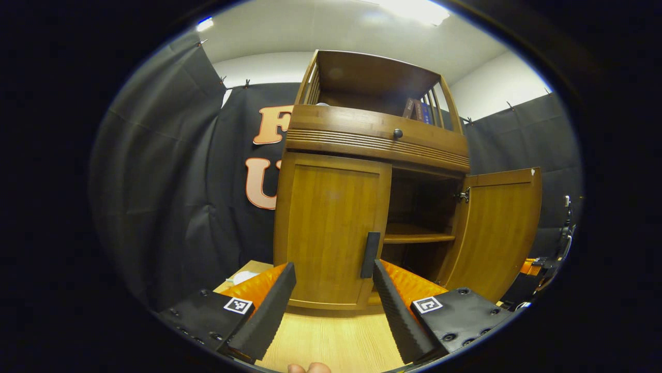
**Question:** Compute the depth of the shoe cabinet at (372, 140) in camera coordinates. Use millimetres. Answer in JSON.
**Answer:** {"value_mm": 400}

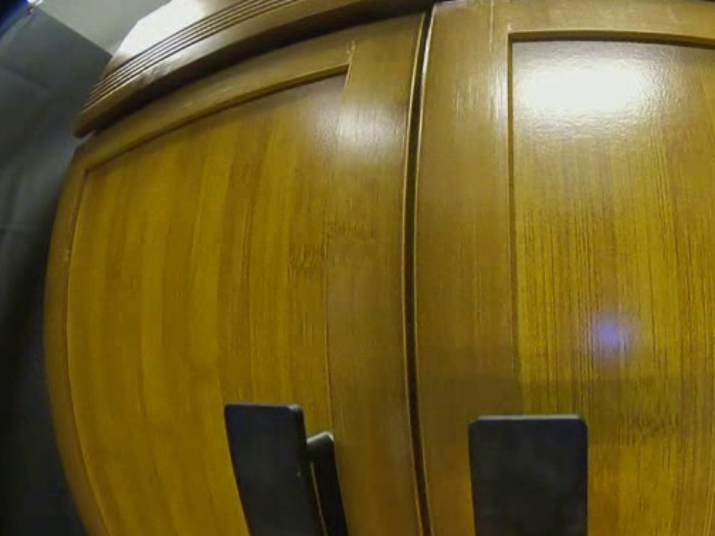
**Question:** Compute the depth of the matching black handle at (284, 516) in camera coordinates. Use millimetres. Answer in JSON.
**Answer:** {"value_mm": 134}

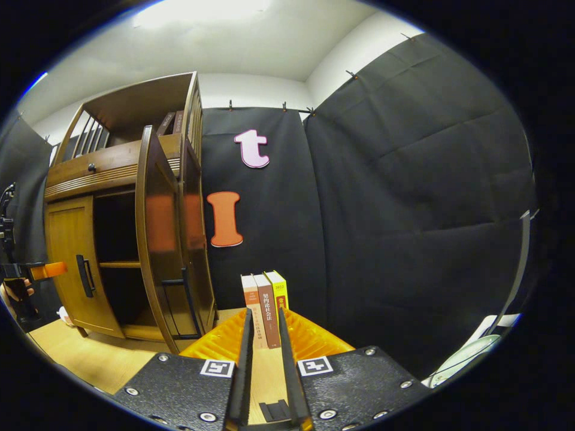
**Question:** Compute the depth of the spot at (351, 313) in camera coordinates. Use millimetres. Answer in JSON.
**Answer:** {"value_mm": 924}

